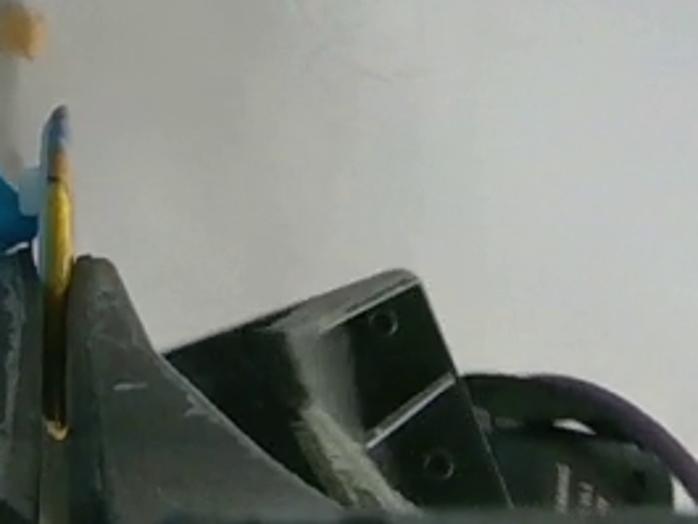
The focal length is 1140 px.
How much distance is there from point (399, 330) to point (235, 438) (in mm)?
161

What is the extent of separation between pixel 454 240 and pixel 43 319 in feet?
2.237

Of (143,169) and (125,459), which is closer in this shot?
(125,459)

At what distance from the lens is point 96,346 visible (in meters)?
0.108

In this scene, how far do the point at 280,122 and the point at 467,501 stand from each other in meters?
0.538

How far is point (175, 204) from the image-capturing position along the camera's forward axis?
79.1 centimetres

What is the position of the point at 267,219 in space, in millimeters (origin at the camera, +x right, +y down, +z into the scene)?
(-57, -29, 793)

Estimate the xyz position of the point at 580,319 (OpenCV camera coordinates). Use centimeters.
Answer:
(14.5, 3.6, 80.7)

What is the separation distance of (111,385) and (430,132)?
26.89 inches

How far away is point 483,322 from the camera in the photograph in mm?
810

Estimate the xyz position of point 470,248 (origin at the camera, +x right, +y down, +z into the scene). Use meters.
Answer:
(0.075, -0.010, 0.794)

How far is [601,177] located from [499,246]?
0.252ft

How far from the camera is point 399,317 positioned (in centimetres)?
24.9

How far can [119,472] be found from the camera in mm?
81

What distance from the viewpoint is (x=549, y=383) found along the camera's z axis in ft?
1.174

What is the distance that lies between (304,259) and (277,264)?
0.018 metres

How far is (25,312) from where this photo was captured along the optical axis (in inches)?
4.60

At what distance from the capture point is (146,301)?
32.10 inches

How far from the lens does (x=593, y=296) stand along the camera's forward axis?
2.627 feet
